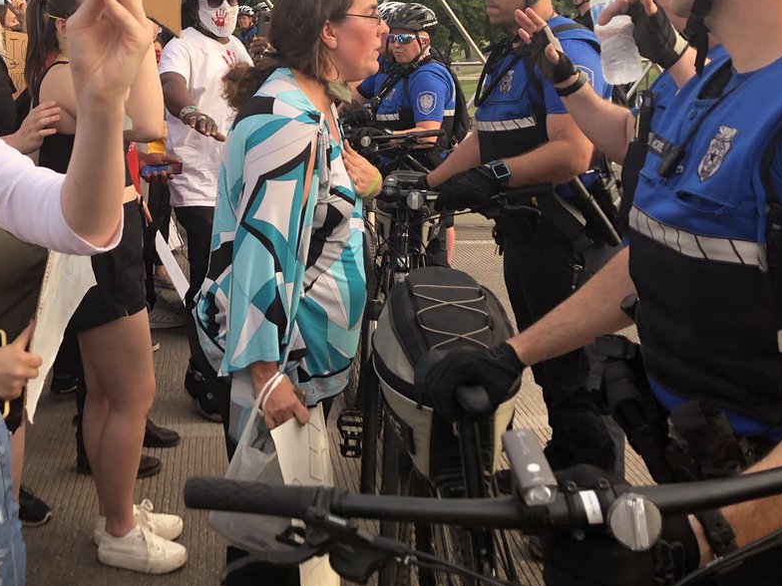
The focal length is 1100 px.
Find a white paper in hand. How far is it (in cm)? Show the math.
Location: (56, 314)
Endpoints: (26, 420), (73, 255)
Span in the image = √((73 − 26)² + (420 − 255)²) = 172 px
Physical span ≈ 27.6 cm
Depth = focal length × physical span / span in the image = 1100 × 27.6 / 172 = 176.5 cm
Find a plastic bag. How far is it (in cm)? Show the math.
Location: (252, 470)
Endpoints: (247, 551), (257, 408)
Span in the image = √((257 − 247)² + (551 − 408)²) = 143 px
Physical span ≈ 20.9 cm
Depth = focal length × physical span / span in the image = 1100 × 20.9 / 143 = 160.8 cm
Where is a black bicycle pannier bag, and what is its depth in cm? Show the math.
Location: (424, 331)
Endpoints: (416, 467), (445, 269)
Span in the image = √((445 − 416)² + (467 − 269)²) = 200 px
Physical span ≈ 30.9 cm
Depth = focal length × physical span / span in the image = 1100 × 30.9 / 200 = 169.9 cm
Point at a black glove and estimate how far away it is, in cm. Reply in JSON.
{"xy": [593, 557], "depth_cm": 100.3}
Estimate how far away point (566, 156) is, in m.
2.478
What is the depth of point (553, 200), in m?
2.507
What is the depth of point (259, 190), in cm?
175.3
